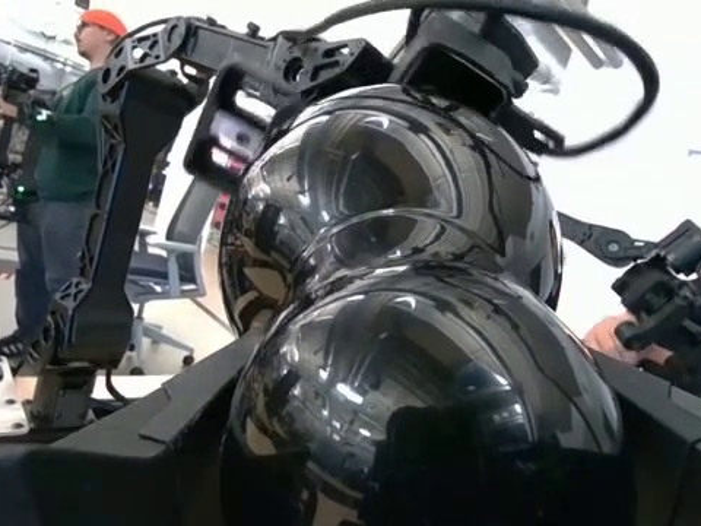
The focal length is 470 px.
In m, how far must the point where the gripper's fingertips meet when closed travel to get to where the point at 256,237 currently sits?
0.04

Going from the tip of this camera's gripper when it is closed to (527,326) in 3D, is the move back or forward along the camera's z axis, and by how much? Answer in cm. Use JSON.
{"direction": "back", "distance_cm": 3.9}

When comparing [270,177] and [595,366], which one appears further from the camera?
[270,177]

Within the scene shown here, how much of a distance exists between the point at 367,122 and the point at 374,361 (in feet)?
0.20

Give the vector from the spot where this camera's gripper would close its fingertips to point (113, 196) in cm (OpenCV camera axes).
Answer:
(-23.3, -8.2, 33.4)

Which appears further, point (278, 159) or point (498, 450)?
point (278, 159)

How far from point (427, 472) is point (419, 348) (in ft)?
0.05

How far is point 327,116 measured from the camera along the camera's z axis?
0.359 ft

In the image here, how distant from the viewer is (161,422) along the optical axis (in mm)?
63

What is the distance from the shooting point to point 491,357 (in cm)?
6.4

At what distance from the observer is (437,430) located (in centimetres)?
6.1

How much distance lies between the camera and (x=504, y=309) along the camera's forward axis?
0.235 ft

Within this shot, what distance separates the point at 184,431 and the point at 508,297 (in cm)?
5.1

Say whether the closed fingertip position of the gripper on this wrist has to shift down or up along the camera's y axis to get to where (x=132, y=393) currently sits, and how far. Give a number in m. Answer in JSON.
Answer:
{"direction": "down", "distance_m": 0.137}

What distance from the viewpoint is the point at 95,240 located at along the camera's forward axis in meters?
0.45

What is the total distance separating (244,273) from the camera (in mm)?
116

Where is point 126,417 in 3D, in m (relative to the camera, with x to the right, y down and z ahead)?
(-0.031, 0.021, 0.065)

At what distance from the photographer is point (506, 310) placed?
0.07 metres

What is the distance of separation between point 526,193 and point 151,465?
92 mm

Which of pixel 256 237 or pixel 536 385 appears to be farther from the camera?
pixel 256 237

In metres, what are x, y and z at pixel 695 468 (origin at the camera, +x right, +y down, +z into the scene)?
(0.043, 0.026, 0.057)

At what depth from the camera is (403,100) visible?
0.11 metres

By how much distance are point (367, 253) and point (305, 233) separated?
1.9cm

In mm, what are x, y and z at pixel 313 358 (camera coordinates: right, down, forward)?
(-5, 14, 68)
